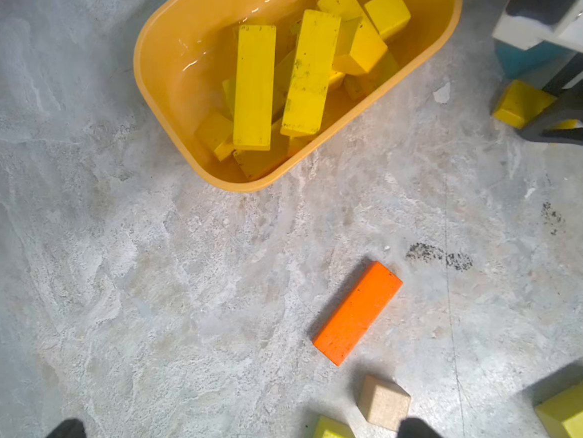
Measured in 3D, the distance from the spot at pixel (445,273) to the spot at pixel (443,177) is 81mm.
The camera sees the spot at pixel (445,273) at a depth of 322mm.
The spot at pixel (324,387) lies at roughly 302mm from the camera.
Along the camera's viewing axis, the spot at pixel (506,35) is 268mm out.
